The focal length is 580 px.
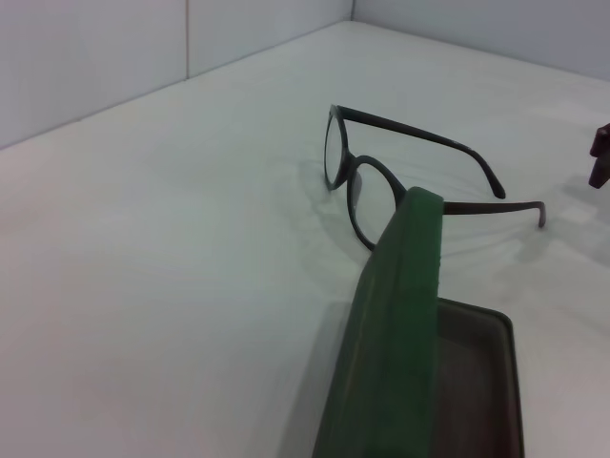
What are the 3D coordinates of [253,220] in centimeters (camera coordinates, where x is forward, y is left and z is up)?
(38.2, 3.0, 0.7)

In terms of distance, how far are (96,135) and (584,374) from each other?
0.372m

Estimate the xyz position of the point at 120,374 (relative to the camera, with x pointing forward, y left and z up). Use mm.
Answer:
(263, 80, -64)

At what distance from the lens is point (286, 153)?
18.54 inches

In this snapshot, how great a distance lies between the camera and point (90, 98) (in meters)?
0.472

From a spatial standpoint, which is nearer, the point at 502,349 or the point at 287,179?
the point at 502,349

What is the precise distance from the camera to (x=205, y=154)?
453 millimetres

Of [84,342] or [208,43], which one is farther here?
[208,43]

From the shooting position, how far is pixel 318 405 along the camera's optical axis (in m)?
0.261

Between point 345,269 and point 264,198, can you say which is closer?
point 345,269

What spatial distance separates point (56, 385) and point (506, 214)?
1.051ft

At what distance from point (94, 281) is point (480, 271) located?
22.8cm

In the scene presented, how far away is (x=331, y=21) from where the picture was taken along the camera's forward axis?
0.824m

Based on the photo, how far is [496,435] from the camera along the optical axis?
0.843 feet

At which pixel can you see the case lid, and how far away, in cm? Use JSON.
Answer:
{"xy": [400, 316], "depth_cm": 19.8}

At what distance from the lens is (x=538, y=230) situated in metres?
0.412

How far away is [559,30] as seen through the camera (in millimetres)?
751

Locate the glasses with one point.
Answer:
(367, 182)

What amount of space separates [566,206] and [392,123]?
0.484 ft
